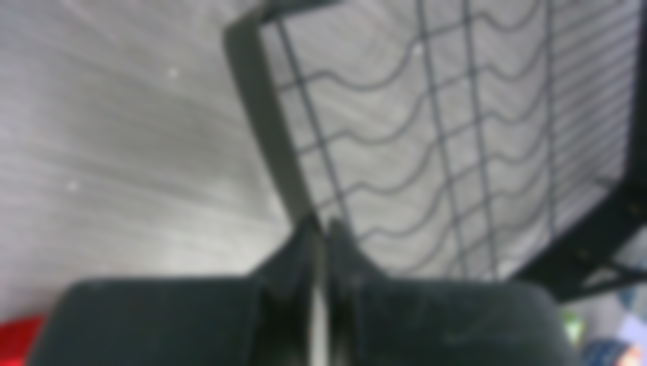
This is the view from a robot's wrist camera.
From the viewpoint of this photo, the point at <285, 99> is 19.5 cm away.
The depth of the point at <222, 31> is 17.0 cm.
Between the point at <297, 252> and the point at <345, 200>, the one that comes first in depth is the point at <297, 252>.
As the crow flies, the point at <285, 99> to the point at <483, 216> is 22.6 cm.
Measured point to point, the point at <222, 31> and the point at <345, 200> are 13.0 cm apart.
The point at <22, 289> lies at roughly 15.8 cm from the camera.
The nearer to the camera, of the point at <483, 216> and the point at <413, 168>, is the point at <413, 168>.
